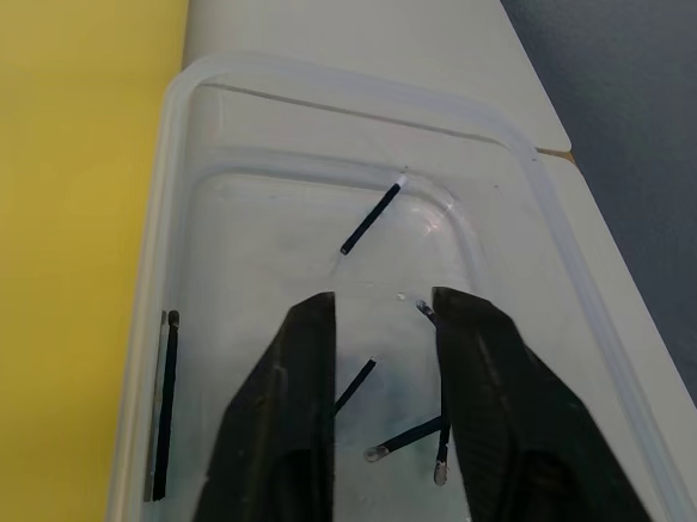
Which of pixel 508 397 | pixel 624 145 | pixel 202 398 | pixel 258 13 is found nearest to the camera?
pixel 508 397

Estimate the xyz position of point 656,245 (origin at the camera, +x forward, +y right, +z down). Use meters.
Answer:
(0.335, 0.223, -0.011)

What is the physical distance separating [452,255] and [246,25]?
0.565 ft

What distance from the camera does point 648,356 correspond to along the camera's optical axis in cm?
22.5

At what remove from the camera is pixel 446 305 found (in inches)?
3.45

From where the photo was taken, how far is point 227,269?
16.9cm

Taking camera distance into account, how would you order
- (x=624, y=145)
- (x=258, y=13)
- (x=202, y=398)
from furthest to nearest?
(x=624, y=145), (x=258, y=13), (x=202, y=398)

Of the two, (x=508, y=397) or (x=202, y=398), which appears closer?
(x=508, y=397)

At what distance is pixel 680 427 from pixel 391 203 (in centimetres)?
16.6

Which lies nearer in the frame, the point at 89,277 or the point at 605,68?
the point at 89,277

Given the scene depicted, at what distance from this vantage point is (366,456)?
0.487 feet

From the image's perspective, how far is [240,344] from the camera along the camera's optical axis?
155 millimetres

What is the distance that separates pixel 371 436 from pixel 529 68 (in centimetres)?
33.3

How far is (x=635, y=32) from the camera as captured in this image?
345 millimetres

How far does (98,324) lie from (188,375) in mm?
31

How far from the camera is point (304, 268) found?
18.1 cm

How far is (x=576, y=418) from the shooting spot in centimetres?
6.4

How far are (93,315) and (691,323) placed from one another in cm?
35.7

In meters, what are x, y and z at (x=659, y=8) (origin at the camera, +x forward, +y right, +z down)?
(0.328, 0.223, -0.181)

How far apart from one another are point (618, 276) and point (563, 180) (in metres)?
0.07

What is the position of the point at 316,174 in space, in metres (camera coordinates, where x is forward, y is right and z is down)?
(0.209, -0.014, -0.039)

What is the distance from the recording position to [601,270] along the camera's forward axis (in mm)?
248
